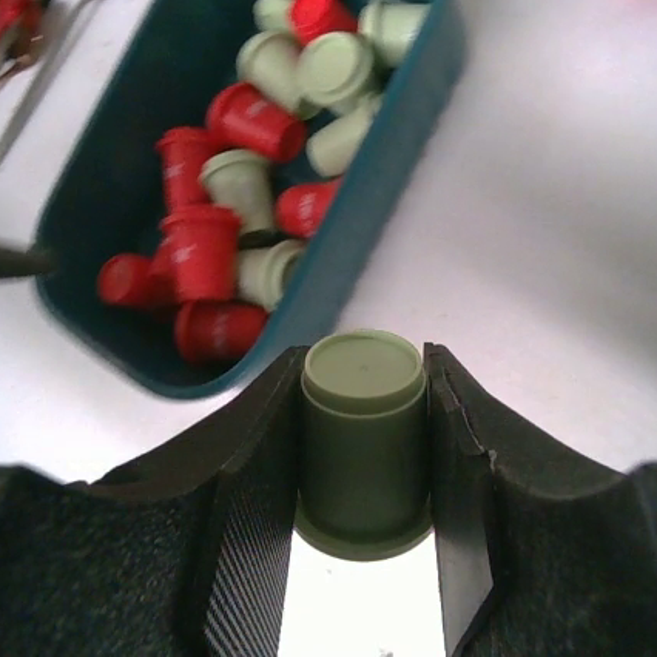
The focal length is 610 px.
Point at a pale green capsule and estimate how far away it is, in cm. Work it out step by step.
Position in the image: (363, 434)
Endpoints: (363, 330), (363, 560)
Size in the image = 560 − 330 = 230 px
True size ≈ 4.8 cm
Depth = focal length × true size / size in the image = 610 × 4.8 / 230 = 12.7 cm
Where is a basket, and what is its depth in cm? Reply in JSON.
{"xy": [401, 110], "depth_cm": 25.2}
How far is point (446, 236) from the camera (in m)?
0.285
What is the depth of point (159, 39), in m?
0.325
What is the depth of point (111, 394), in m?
0.346
